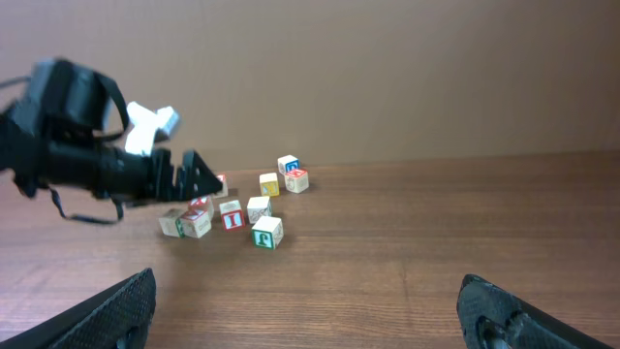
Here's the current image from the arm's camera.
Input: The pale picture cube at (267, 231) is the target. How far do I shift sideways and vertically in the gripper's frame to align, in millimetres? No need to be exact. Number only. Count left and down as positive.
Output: [+52, +161]
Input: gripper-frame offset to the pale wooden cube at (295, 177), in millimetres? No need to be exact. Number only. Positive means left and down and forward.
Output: [+22, +156, +409]
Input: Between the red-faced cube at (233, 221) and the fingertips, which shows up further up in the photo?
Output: The red-faced cube at (233, 221).
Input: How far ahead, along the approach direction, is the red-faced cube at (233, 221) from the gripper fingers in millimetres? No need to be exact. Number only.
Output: 316
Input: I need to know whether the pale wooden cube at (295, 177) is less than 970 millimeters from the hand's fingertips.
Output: Yes.
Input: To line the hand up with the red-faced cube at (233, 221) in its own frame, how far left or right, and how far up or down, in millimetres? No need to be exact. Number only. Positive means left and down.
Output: [+109, +183]
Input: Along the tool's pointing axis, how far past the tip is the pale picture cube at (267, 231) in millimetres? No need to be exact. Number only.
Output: 261
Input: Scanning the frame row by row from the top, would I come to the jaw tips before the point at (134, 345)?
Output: Yes.
